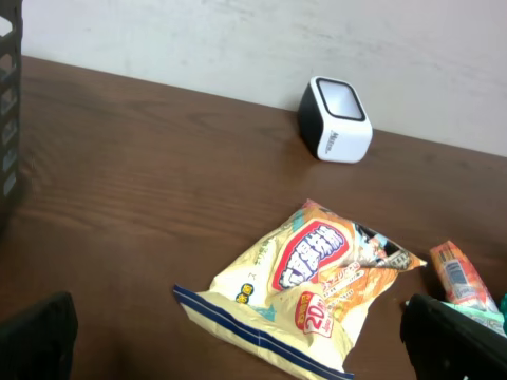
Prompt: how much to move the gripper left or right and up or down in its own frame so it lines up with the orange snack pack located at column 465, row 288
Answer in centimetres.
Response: Right by 21.2cm; down by 14.8cm.

